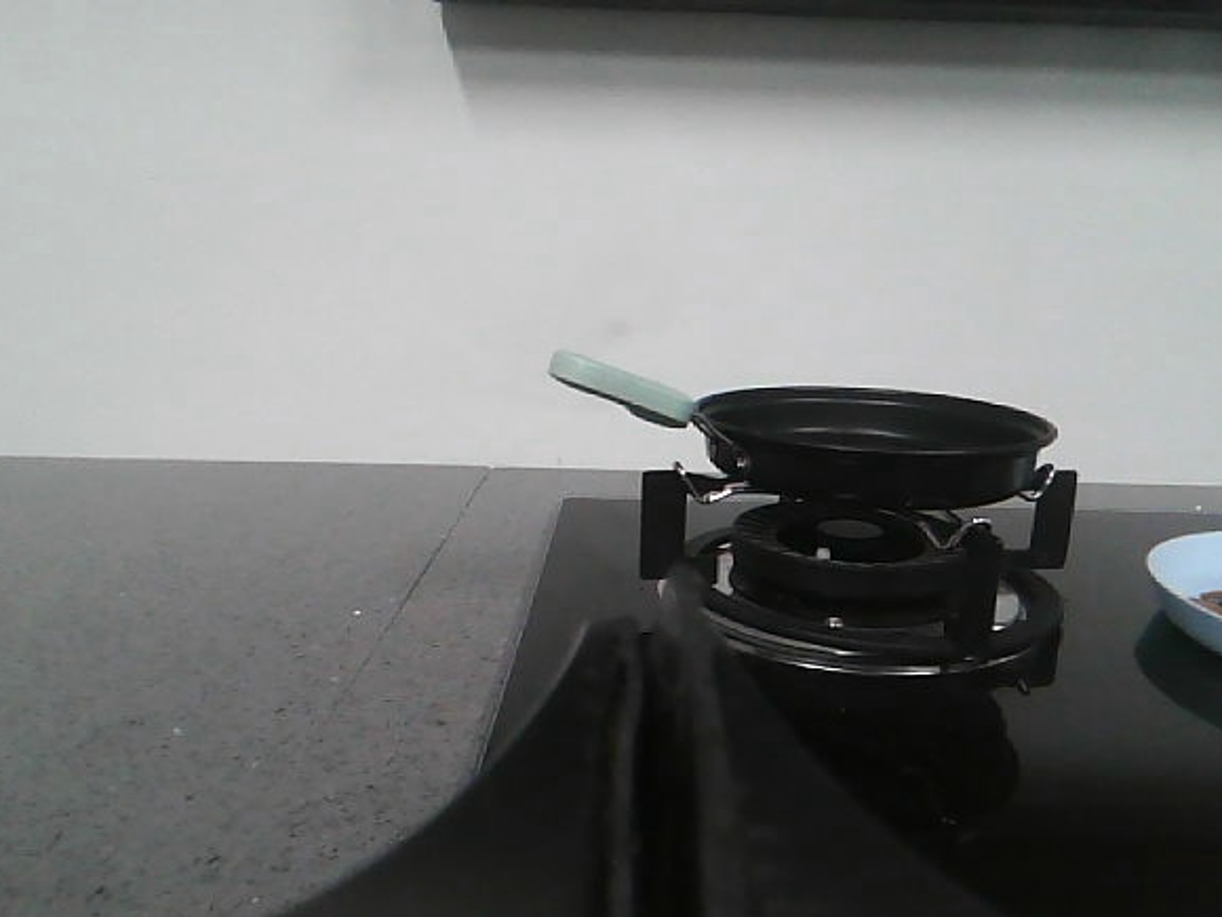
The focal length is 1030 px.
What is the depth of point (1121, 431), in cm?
75.7
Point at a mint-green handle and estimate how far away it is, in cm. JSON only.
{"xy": [647, 399], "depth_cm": 39.3}
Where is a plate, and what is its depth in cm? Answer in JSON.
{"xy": [1218, 559], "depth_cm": 52.8}
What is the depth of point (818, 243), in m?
0.716
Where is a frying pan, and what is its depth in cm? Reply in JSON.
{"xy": [854, 422], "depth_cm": 53.8}
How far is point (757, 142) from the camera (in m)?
0.697
